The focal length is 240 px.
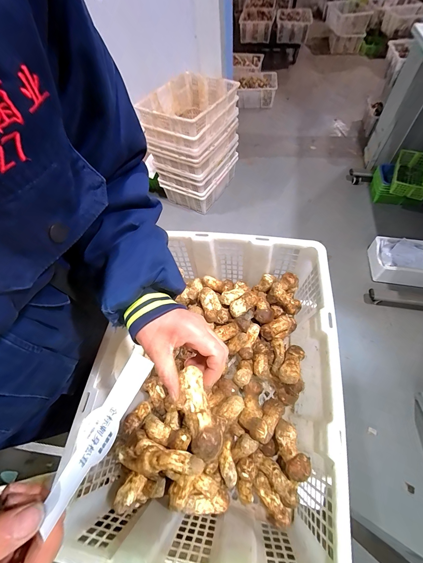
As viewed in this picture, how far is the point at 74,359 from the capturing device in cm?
38.5

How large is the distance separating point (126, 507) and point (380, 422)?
1016 mm

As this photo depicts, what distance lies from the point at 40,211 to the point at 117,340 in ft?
0.945

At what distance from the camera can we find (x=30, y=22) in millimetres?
119

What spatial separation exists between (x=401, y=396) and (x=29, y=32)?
132.5cm

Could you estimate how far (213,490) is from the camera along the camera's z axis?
0.362m

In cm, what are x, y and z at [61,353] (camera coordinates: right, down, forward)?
(-21.5, 10.4, 35.2)

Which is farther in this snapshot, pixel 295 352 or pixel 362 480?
pixel 362 480

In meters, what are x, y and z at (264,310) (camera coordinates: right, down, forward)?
(0.112, 0.061, 0.489)

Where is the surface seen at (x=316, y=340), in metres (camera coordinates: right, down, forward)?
(0.174, 0.097, 0.385)

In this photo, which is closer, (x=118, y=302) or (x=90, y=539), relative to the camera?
(x=118, y=302)

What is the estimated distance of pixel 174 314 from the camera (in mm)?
260

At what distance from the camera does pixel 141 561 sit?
26.2 centimetres

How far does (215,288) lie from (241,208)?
1.340 metres

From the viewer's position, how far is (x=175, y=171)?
4.551ft

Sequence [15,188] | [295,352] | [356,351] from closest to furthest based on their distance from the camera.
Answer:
[15,188] < [295,352] < [356,351]

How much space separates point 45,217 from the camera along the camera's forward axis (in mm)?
169

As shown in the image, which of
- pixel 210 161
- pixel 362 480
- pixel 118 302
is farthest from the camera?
pixel 210 161

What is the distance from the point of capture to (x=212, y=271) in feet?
1.820

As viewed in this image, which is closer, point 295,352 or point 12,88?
point 12,88

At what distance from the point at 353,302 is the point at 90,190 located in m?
1.331

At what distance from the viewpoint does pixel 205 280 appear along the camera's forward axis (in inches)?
21.81
